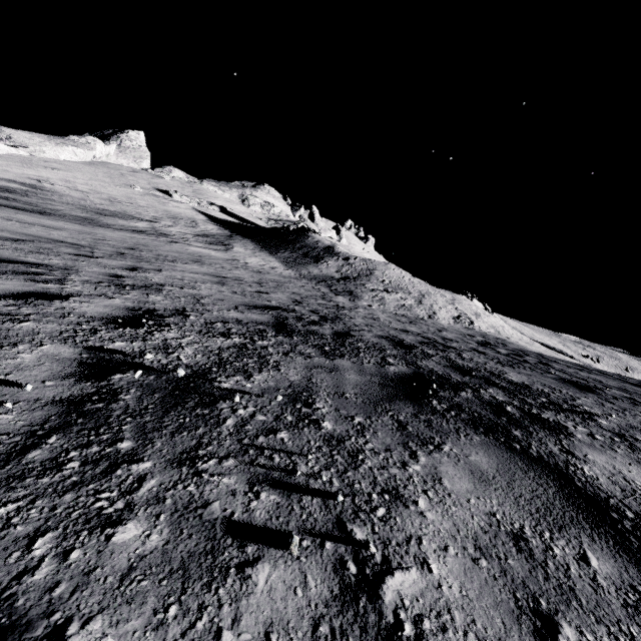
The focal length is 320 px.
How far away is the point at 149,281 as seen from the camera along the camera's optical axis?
5965 mm

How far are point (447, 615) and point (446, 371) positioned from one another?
3.48 m

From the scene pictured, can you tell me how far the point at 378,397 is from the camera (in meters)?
2.79

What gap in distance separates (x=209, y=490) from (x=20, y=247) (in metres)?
6.95

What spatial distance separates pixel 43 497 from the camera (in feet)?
3.75

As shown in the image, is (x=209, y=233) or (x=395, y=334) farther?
(x=209, y=233)

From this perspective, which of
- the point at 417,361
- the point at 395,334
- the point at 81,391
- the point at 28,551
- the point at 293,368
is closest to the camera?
the point at 28,551

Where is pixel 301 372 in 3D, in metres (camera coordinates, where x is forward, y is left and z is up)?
(3.11, 0.18, -0.50)

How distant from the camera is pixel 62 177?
2448 cm

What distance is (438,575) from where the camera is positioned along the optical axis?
114cm

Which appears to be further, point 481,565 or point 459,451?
point 459,451

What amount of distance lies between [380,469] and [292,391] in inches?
41.5

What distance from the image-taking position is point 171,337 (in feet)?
10.8

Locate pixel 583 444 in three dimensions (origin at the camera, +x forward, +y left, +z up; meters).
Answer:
(2.55, -2.10, -0.99)

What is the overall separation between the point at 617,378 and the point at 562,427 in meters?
8.72

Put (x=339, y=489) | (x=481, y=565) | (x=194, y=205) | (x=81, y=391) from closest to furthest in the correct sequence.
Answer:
(x=481, y=565) → (x=339, y=489) → (x=81, y=391) → (x=194, y=205)

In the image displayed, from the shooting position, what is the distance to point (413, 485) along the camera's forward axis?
1.61m

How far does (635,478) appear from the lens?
2.18 metres

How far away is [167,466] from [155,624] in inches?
26.3

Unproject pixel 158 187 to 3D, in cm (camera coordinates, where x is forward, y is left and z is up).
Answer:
(3544, 1788, 1467)

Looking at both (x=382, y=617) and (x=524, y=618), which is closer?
(x=382, y=617)

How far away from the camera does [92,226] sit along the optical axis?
44.0 ft

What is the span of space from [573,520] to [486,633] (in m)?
0.97
